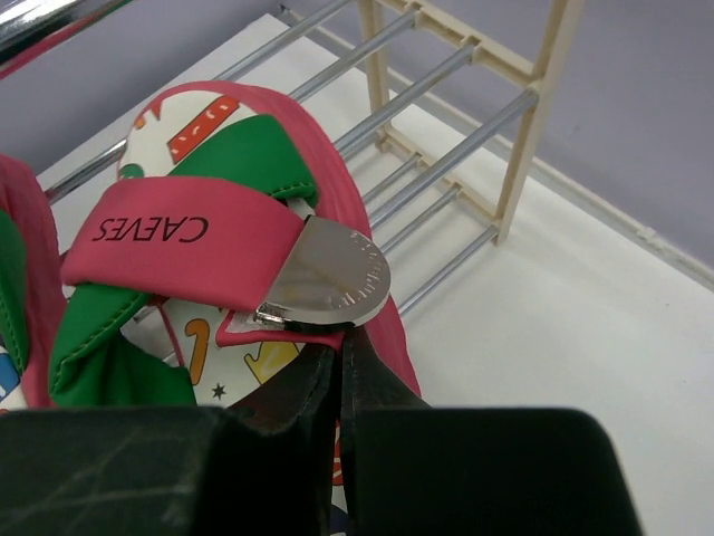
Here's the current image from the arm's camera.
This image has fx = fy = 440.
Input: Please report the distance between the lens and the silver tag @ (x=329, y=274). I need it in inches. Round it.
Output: About 5in
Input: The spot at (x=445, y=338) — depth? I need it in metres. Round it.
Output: About 0.41m
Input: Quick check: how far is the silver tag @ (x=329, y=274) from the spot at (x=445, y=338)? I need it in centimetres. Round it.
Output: About 30cm
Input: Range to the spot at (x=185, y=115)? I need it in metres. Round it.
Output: About 0.20m
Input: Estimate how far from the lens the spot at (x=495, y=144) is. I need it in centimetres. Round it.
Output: About 49cm
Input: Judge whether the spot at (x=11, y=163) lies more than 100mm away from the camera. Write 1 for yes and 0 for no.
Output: 1
